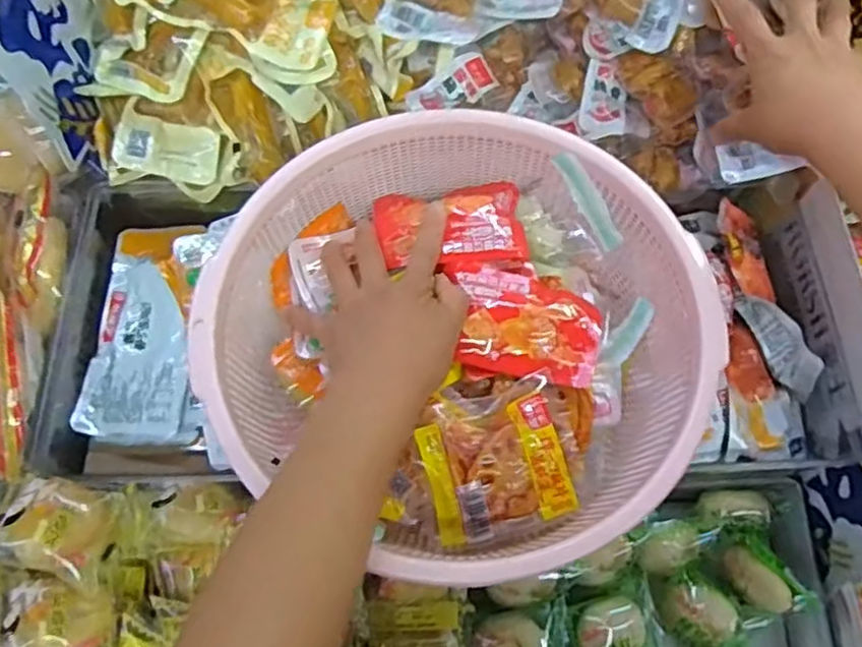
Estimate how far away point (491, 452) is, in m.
0.424
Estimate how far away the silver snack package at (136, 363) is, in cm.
56.5
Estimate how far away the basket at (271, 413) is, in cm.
48.1
